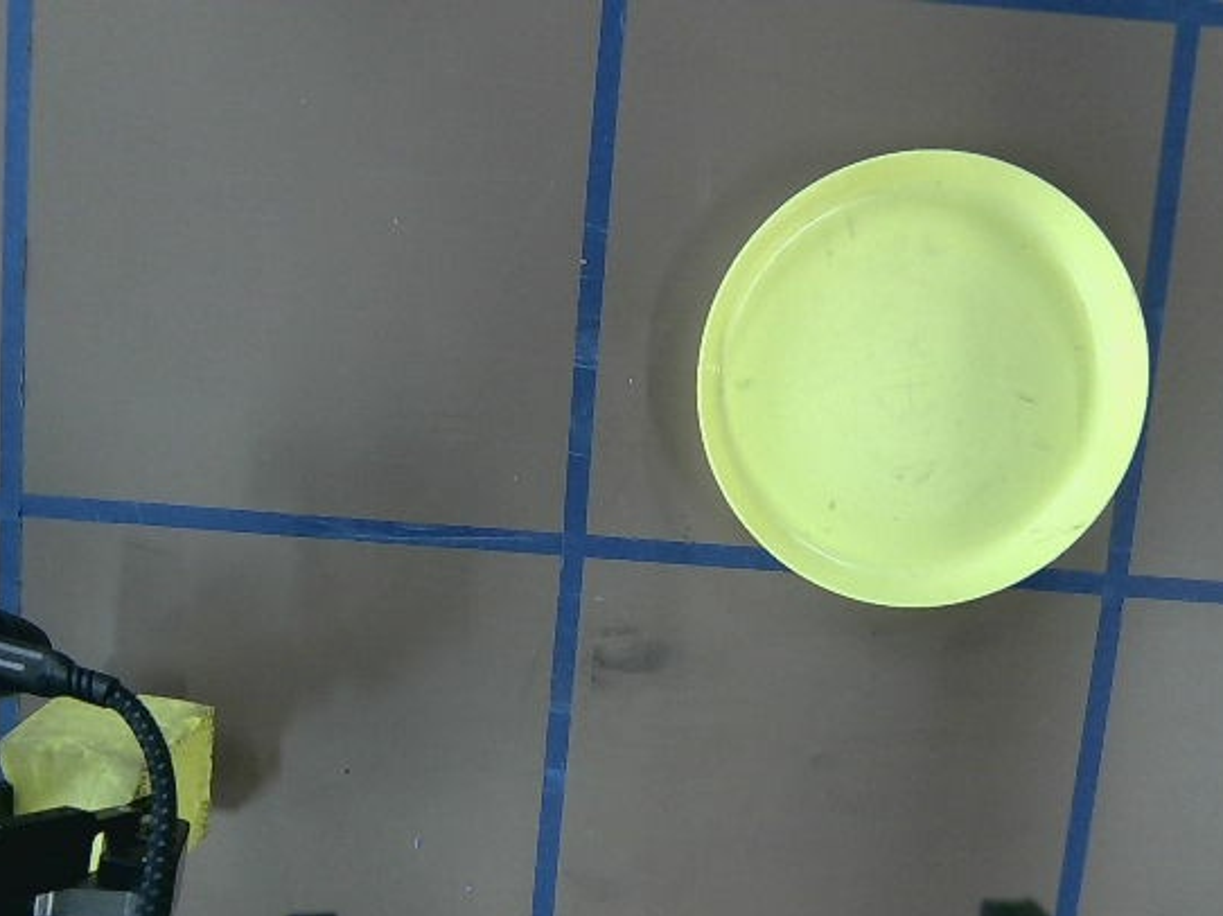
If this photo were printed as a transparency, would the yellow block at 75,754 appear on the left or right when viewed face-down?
Right.
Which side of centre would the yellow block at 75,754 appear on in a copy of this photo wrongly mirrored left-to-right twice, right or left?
Left.
